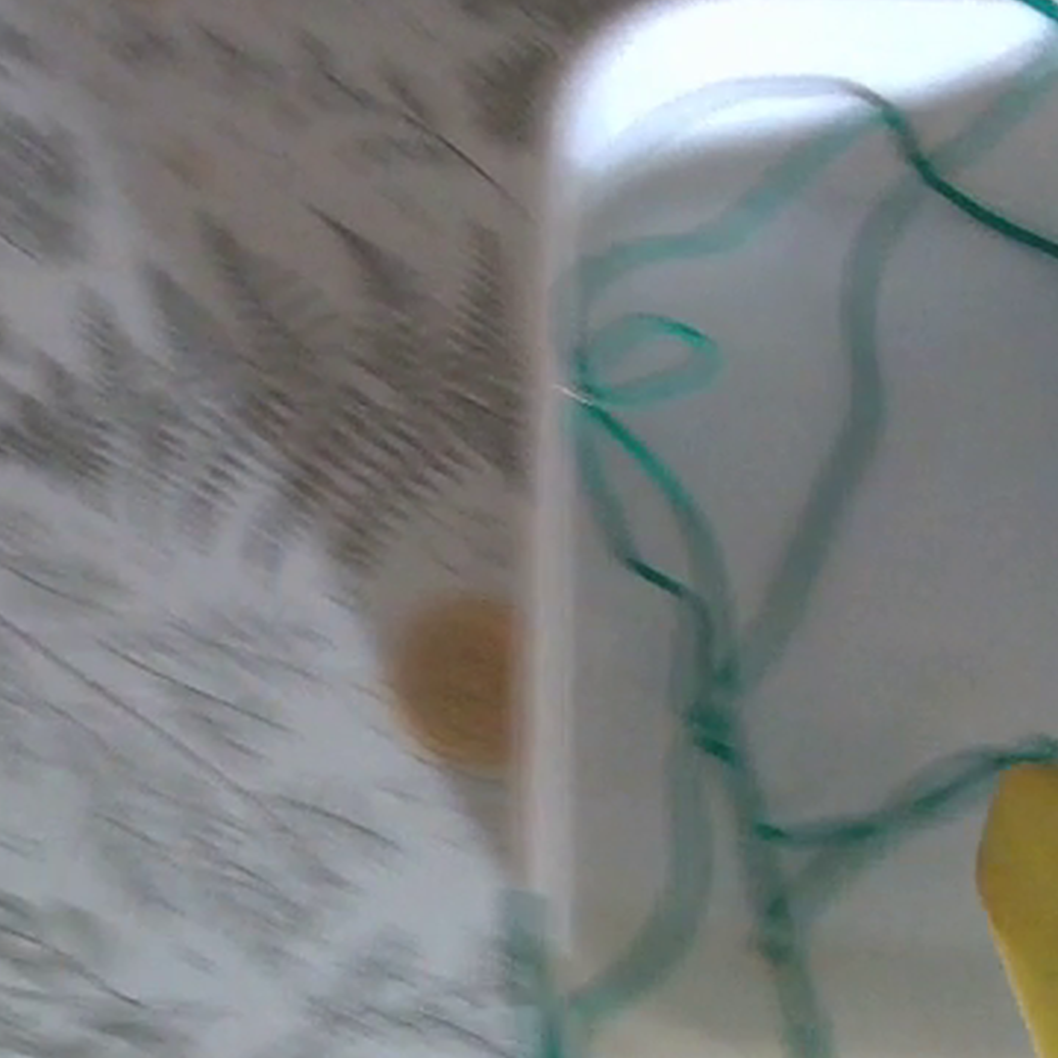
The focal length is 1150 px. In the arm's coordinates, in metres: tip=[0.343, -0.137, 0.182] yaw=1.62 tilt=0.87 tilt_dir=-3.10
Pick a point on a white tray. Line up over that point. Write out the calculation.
White tray: pixel (548, 592)
Spot straight below the gripper: (403, 896)
Gap right in the image ~ 0.034 m
Gap up in the image ~ 0.066 m
Image right, in the arm's axes = (cos(yaw), sin(yaw)) = (cos(1.62), sin(1.62)) = (-0.049, 0.999)
Image up, in the arm's axes = (-sin(yaw), cos(yaw)) = (-0.999, -0.049)
Move = gap right * image right + gap up * image up = 0.034 * (-0.049, 0.999) + 0.066 * (-0.999, -0.049) = (-0.068, 0.031) m
Goal = tip + move = (0.343, -0.137) + (-0.068, 0.031) = (0.275, -0.106) m
Length of the move = sqrt((-0.068)**2 + 0.031**2) = 0.075 m
Lined up already (within 0.02 m)? 0.075 >= 0.02, so no
